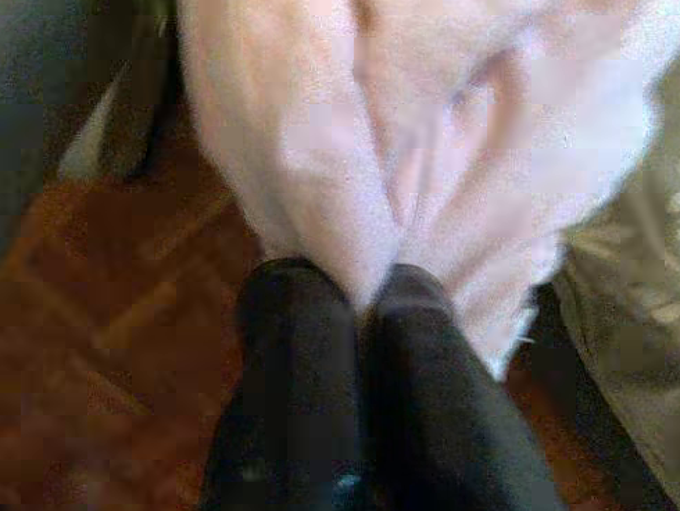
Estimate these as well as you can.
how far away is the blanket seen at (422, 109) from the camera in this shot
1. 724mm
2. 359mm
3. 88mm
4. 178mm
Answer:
3
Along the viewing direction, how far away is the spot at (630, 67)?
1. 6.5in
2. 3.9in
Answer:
2
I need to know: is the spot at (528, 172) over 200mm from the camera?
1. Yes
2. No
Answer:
2
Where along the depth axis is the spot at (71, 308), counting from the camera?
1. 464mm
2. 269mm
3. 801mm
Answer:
3
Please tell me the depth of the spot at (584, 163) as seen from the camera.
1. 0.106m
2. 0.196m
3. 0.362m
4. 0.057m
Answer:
1
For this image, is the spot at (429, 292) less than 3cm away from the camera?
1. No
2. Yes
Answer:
1
